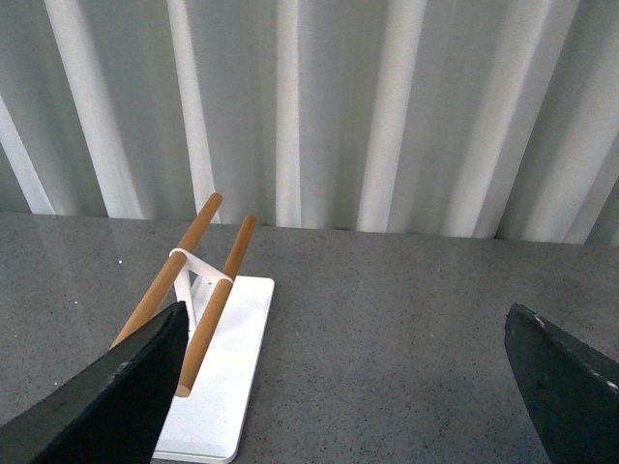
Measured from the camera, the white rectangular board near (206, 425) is 366 millimetres away.
